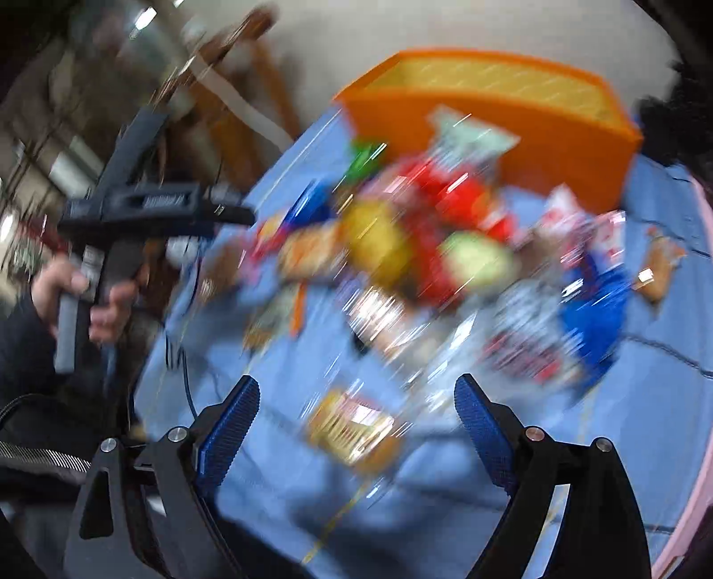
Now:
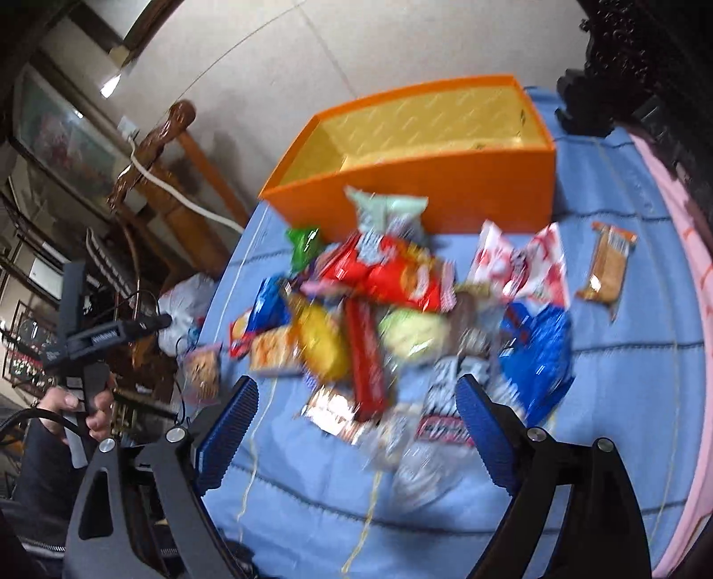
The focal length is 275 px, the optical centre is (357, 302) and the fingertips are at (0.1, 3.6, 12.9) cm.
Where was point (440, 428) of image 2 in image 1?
[508, 356]
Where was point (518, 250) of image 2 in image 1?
[586, 220]
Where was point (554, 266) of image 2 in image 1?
[614, 248]
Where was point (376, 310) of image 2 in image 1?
[442, 227]
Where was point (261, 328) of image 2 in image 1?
[296, 233]
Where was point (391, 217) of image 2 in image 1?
[473, 148]
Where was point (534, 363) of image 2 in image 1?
[597, 321]
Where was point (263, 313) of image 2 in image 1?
[301, 218]
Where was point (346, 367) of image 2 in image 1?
[403, 271]
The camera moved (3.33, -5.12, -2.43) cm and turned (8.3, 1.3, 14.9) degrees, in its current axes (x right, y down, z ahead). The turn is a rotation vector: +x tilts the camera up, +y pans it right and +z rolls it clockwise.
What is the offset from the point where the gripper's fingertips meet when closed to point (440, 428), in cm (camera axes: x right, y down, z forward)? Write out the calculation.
Match in image 1: (508, 356)
Lens distortion: too large to triangulate
Depth by eye ~ 14.9 cm
Right of the camera ~ 5.0 cm
Down from the camera ~ 7.7 cm
Offset = (right, down, depth) - fingertips = (5.0, 7.7, 14.9) - (0.1, 3.6, 12.9) = (4.9, 4.1, 2.0) cm
Between the fingers? no
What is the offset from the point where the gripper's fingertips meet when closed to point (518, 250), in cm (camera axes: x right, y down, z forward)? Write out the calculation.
Match in image 1: (586, 220)
Lens distortion: too large to triangulate
Depth by eye ~ 22.4 cm
Right of the camera ~ 15.2 cm
Down from the camera ~ -4.9 cm
Offset = (right, down, depth) - fingertips = (15.2, -4.9, 22.4) - (0.1, 3.6, 12.9) = (15.1, -8.5, 9.5) cm
Between the fingers? no
